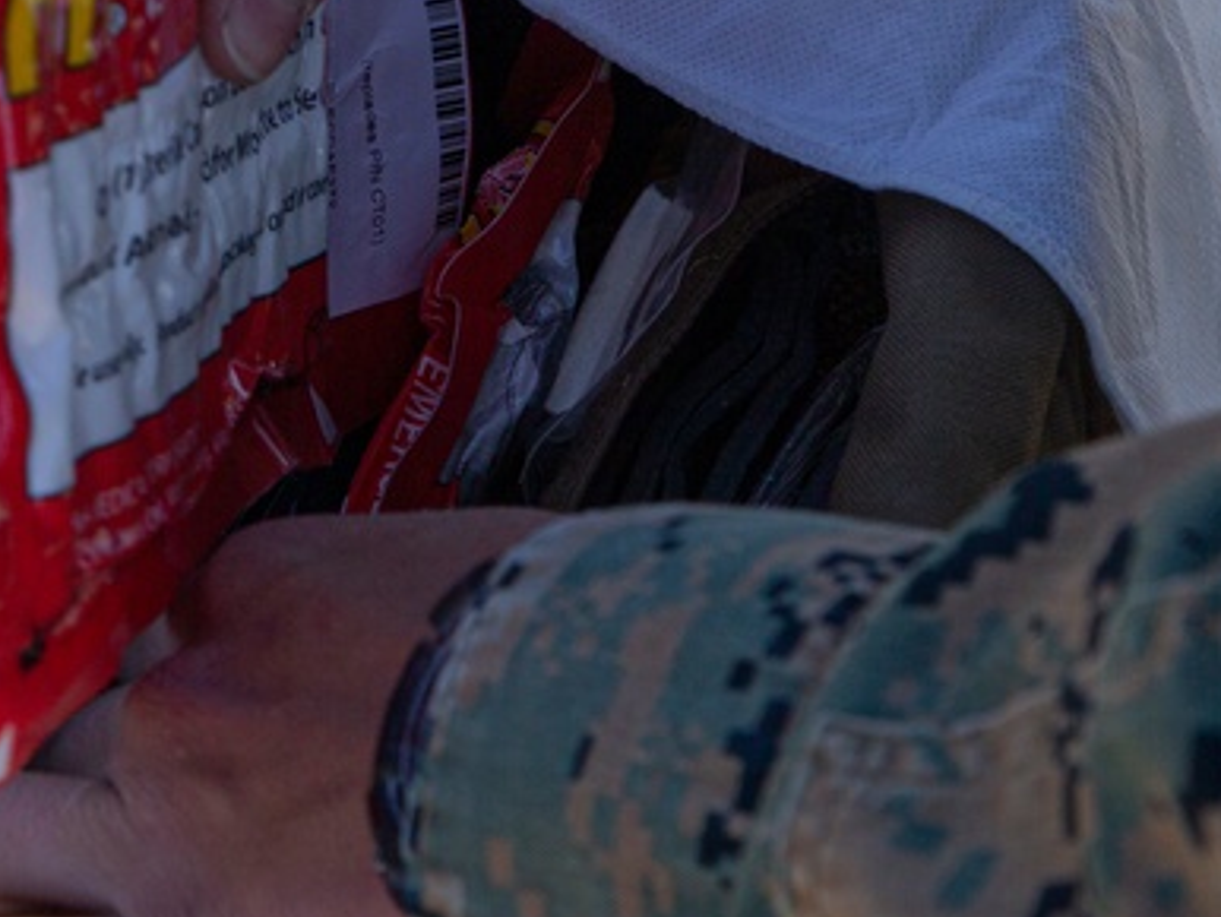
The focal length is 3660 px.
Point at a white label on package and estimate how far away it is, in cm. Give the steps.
Location: (156, 241)
Edge pixels: (36, 494), (321, 26)
Apparent size = sqrt((321 - 36)^2 + (494 - 26)^2) = 548 px
Physical size ≈ 8.7 cm
Depth = focal length * physical size / apparent size = 3660 * 8.7 / 548 = 58.1 cm
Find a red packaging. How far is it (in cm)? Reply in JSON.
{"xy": [86, 257], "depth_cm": 55.3}
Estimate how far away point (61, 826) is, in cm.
59.2
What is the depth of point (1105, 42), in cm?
69.9
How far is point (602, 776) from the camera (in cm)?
49.4
